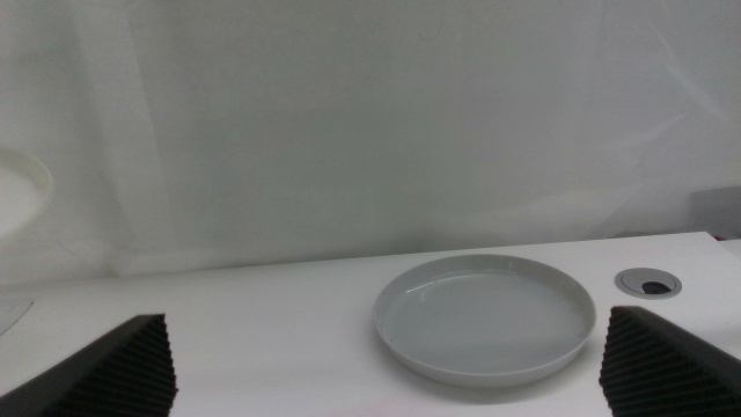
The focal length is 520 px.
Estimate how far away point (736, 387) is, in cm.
8.2
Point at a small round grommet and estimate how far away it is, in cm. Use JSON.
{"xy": [648, 282], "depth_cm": 49.7}
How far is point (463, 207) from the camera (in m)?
0.610
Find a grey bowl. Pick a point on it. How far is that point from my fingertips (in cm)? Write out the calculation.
Where the fingertips would meet: pixel (400, 346), depth ≈ 11.9 cm
Grey bowl: pixel (485, 315), depth ≈ 46.8 cm
Forward = object depth - fingertip depth = 46.8 - 11.9 = 34.9 cm
Right of the fingertips ≈ 9.6 cm
Down from the fingertips ≈ 6.5 cm
Distance = √(forward² + right² + down²) = √(34.9² + 9.6² + 6.5²) = 36.8 cm
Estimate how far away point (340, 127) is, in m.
0.570
